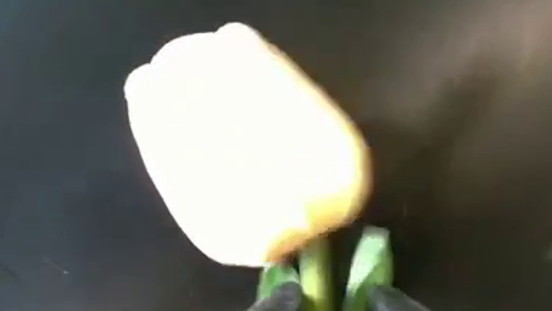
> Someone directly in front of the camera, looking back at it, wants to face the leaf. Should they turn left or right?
Left.
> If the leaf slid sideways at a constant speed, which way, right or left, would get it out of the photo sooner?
Right.
